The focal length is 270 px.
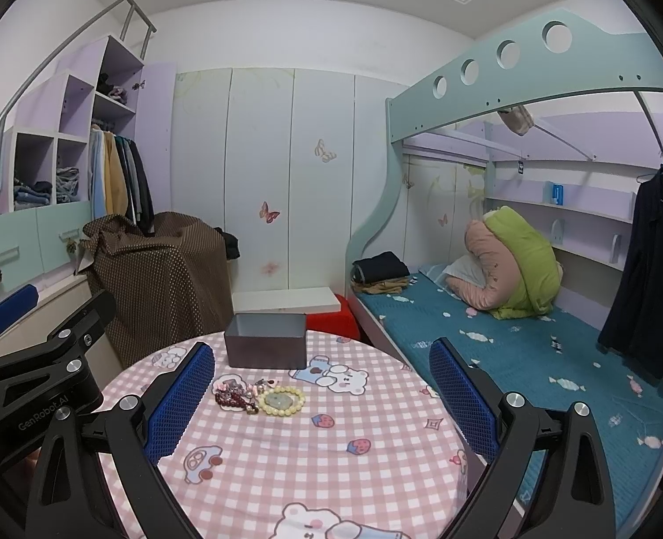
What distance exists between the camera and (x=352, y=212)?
1.771 metres

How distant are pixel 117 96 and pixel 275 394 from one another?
172.5 cm

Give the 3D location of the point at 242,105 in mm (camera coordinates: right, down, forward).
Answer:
(-548, -1033, 1423)

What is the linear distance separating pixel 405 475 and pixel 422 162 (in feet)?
6.253

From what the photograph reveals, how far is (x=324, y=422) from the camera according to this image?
1.121 feet

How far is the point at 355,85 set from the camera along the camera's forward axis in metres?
1.541

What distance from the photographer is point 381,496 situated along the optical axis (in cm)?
21.9

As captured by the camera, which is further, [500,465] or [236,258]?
[236,258]

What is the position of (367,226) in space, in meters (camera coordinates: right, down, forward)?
(0.241, -0.289, 1.796)

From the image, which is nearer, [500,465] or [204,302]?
[500,465]

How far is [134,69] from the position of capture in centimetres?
104.3

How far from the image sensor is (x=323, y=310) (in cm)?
154.5

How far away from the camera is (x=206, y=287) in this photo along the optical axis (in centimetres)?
105.5

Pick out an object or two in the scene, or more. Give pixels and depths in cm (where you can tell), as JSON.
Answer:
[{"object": "yellow bracelet", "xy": [281, 401]}, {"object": "blue sheet", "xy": [500, 342], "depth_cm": 102.6}]

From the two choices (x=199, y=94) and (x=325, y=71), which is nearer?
(x=199, y=94)

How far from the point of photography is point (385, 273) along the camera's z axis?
1.619 meters

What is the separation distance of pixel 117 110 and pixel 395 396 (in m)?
1.873

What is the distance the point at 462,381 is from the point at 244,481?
29.3 cm
